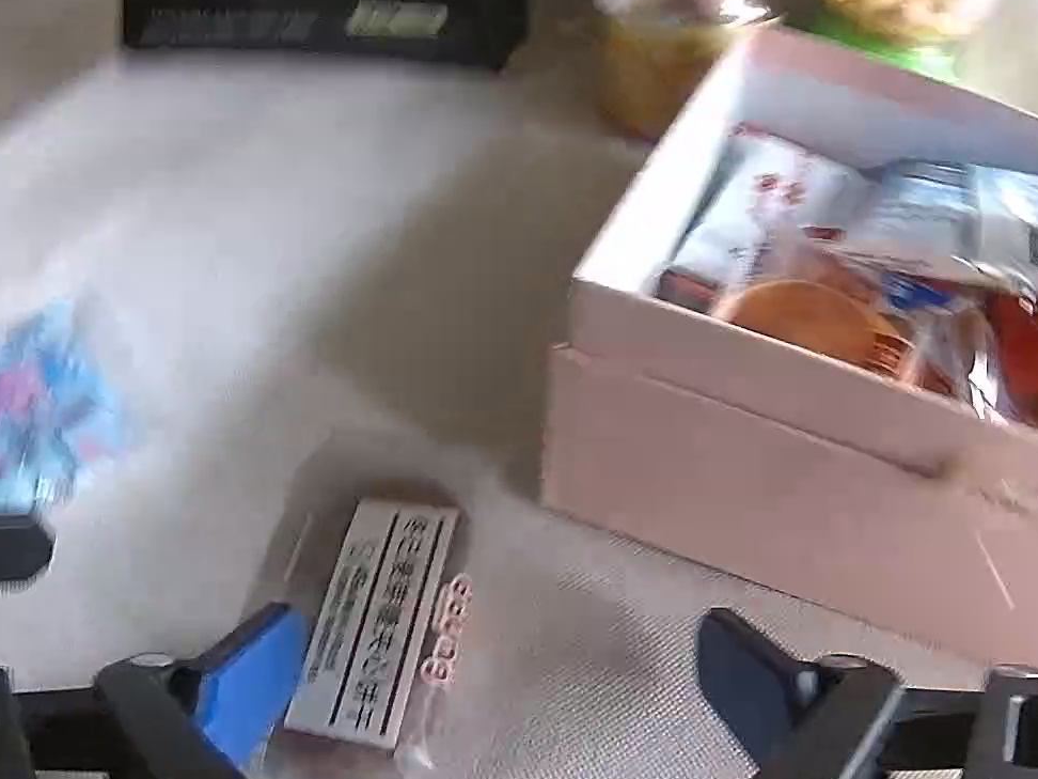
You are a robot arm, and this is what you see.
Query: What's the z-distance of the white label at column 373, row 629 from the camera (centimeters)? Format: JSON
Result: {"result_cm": 16.9}
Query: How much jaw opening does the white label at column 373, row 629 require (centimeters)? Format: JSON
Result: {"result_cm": 2.4}
